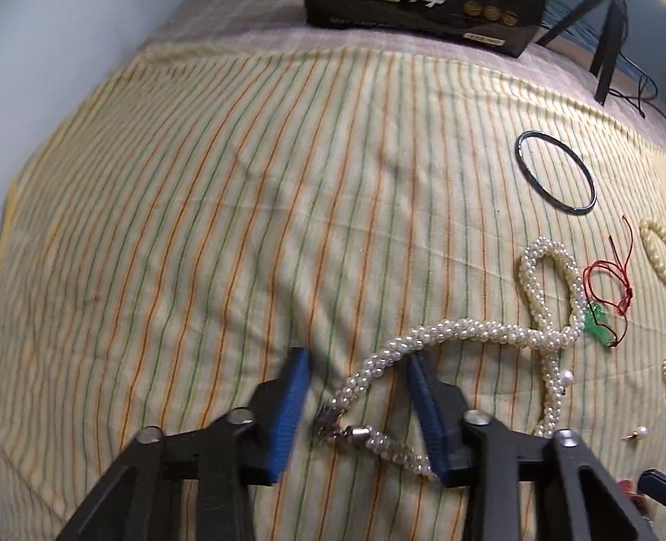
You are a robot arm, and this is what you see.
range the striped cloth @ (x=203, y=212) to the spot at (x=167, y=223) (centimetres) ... 2.0
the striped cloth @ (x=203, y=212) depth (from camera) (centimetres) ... 13.8
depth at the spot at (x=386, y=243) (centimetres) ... 13.4
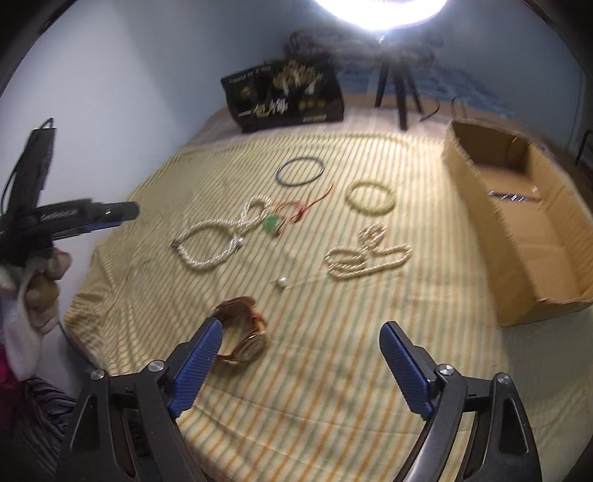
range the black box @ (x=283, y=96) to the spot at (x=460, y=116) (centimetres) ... 39.5
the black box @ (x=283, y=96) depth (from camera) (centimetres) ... 37.1
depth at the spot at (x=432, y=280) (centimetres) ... 17.9
